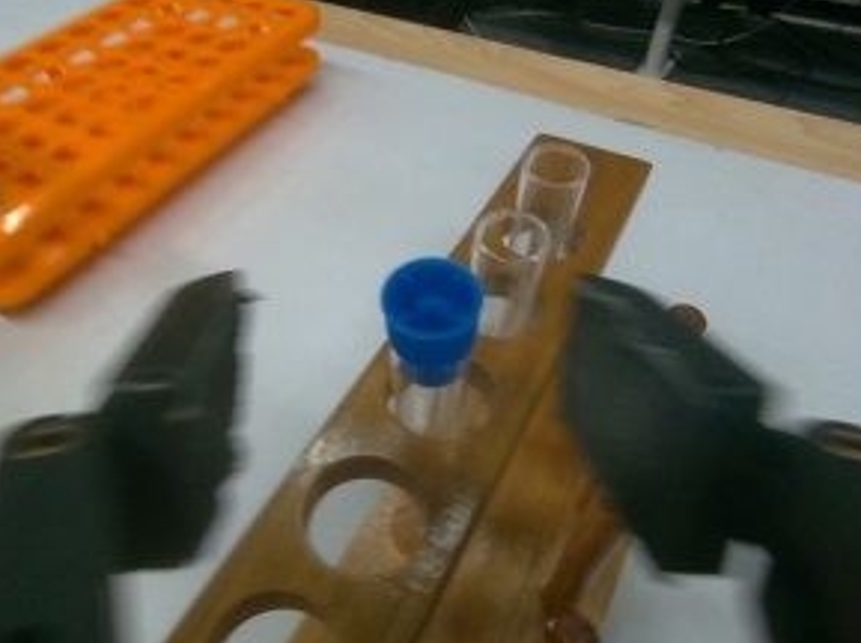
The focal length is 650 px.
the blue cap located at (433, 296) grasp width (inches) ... 0.6
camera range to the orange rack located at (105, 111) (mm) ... 299
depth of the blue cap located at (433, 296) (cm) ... 10.7
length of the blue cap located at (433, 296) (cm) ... 2.1
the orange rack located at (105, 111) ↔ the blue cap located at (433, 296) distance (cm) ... 24.3
